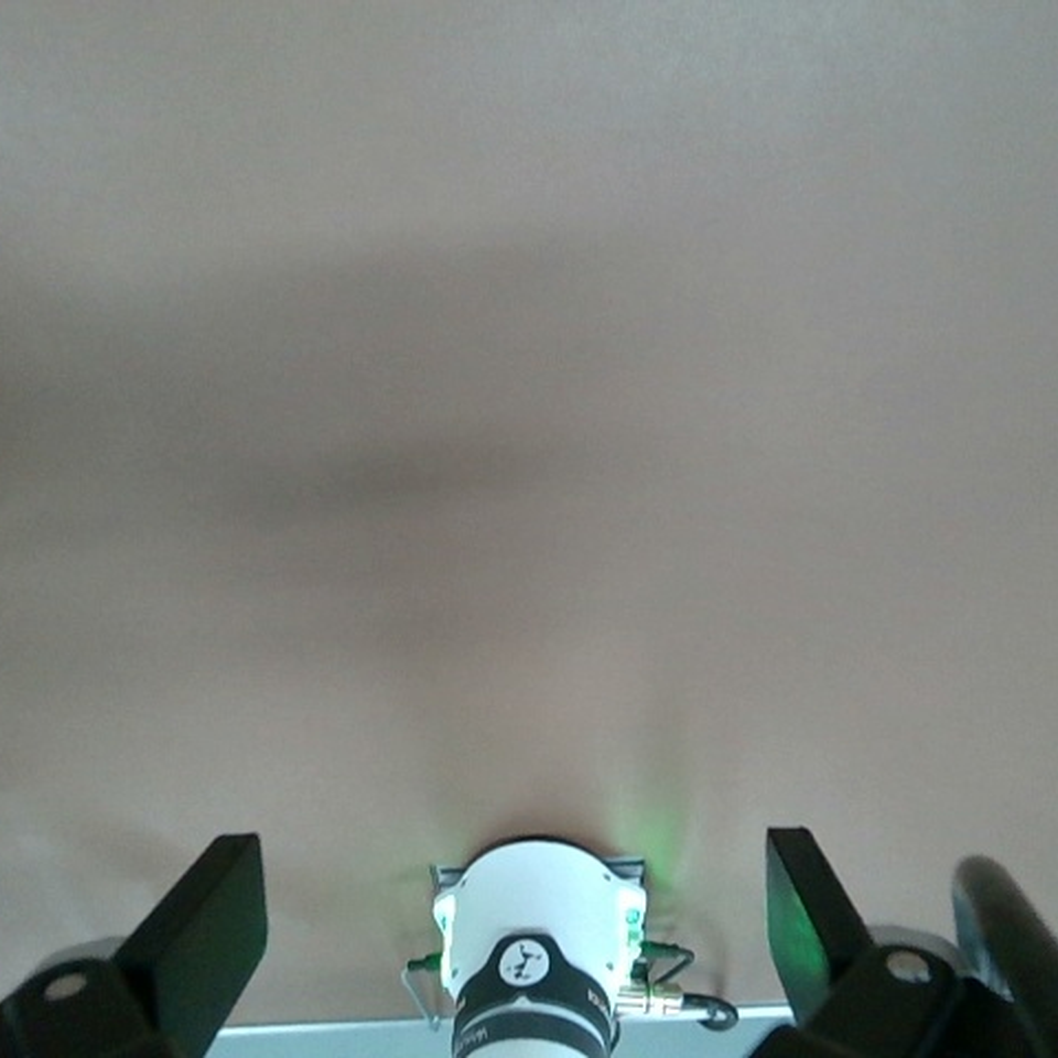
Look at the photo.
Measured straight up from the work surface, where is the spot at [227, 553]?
0 millimetres
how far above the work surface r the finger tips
421 millimetres
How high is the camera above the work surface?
542 millimetres
